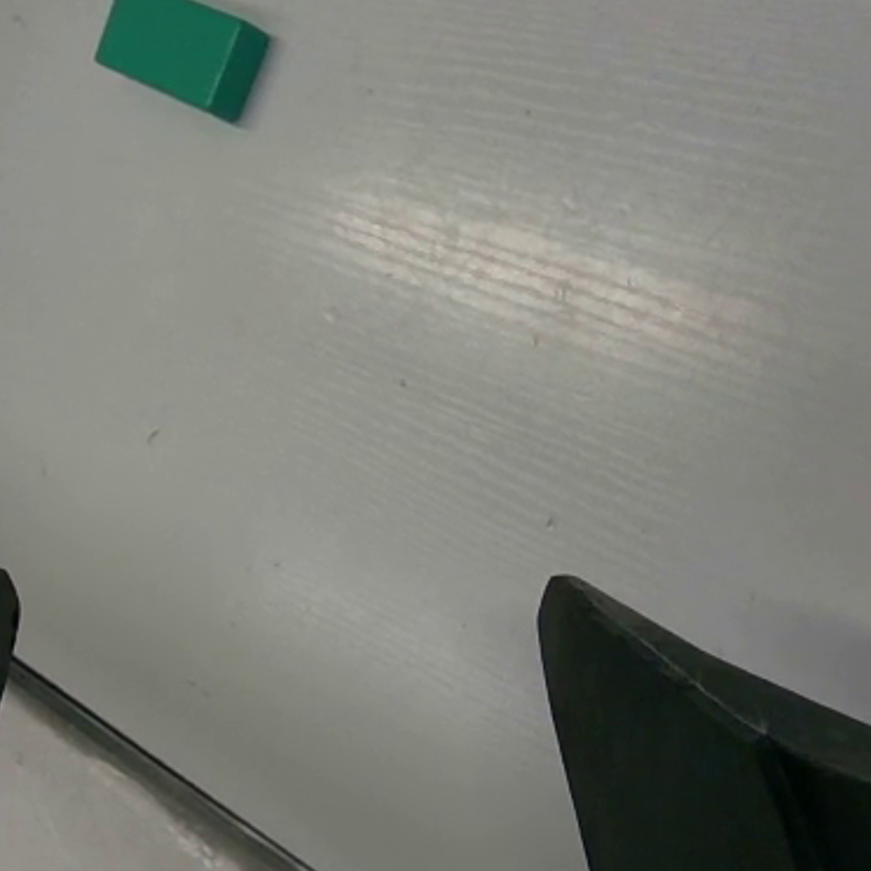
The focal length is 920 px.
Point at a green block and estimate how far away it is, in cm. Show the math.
Pixel: (181, 47)
Endpoints: (164, 91), (199, 4)
Size in pixels = √((199 − 164)² + (91 − 4)²) = 94 px
Real size ≈ 2.9 cm
Depth = focal length × real size / size in pixels = 920 × 2.9 / 94 = 28.4 cm
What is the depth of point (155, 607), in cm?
33.0
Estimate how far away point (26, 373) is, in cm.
36.2
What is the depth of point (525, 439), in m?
0.255
